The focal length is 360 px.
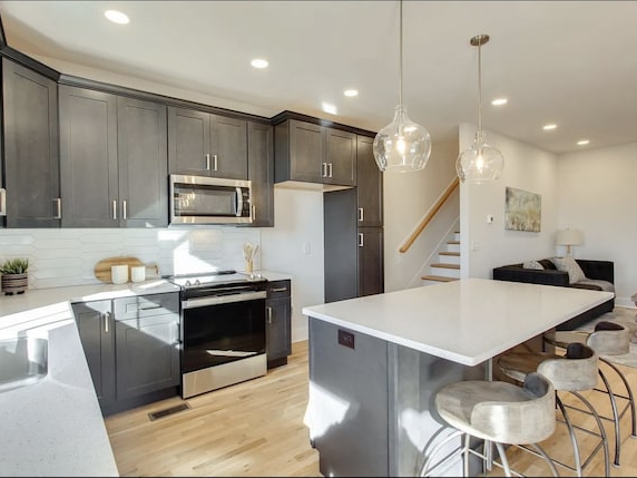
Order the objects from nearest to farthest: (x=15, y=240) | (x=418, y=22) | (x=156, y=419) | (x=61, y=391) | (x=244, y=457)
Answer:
(x=244, y=457)
(x=156, y=419)
(x=61, y=391)
(x=418, y=22)
(x=15, y=240)

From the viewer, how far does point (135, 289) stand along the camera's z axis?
2.60m

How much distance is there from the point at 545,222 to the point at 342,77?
4.78m

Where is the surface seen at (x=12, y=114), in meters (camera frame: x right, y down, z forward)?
(-1.79, -0.73, 2.13)

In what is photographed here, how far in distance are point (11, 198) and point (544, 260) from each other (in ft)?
19.8

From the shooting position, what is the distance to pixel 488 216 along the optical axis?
14.8 ft

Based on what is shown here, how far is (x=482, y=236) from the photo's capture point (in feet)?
14.5

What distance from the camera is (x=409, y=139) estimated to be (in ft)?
7.14

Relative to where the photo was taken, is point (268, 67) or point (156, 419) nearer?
point (156, 419)

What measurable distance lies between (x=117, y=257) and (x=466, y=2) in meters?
2.97

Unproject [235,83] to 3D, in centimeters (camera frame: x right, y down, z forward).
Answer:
(-68, -128, 295)

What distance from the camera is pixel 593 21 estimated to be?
7.01 ft

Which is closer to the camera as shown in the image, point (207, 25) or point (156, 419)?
point (156, 419)

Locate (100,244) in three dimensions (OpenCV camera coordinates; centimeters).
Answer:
(-172, 4, 286)

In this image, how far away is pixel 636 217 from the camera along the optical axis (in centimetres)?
549

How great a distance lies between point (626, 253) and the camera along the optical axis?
5592 mm

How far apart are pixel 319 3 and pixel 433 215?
3.86 meters

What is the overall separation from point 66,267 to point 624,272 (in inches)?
288

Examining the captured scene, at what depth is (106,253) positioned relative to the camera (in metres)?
2.88

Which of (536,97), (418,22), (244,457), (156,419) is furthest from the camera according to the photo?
(536,97)

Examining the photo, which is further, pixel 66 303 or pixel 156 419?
pixel 66 303

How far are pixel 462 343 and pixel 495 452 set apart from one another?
1.38 feet

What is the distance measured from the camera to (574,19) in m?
2.11
